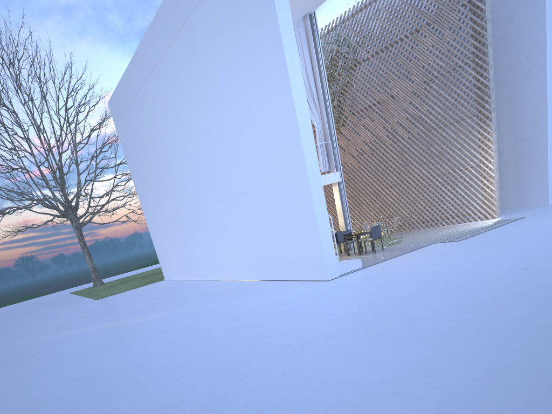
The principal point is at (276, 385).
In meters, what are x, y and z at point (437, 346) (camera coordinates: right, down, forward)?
(1.03, -0.24, 2.82)

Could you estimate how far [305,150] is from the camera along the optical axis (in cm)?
542

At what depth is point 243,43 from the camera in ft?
18.4

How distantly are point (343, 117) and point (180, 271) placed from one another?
5.03 metres

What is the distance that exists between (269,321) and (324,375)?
6.29 feet

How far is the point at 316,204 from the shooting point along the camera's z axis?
5646 millimetres

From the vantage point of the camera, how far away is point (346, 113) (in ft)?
30.4

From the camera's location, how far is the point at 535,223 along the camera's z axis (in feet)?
20.6

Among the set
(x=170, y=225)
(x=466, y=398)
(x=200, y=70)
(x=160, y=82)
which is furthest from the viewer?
(x=170, y=225)

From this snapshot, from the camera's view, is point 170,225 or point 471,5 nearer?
point 471,5

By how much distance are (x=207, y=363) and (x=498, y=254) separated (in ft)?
11.7

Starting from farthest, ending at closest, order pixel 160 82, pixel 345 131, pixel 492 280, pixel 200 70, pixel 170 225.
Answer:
pixel 170 225 > pixel 345 131 > pixel 160 82 > pixel 200 70 > pixel 492 280

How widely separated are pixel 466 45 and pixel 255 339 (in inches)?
262

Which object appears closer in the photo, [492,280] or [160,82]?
[492,280]

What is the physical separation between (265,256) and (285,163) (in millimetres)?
1627

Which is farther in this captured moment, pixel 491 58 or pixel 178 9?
pixel 491 58

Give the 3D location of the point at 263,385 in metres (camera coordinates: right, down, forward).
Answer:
(-0.08, 0.00, 2.93)

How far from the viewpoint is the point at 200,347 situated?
169 inches

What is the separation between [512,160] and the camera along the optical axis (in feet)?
26.7

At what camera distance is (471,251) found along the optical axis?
5520mm

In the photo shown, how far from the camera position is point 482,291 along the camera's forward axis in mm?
3735

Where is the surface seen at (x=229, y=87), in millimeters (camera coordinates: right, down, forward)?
(-645, -4174, 6207)

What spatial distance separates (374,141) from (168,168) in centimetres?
426
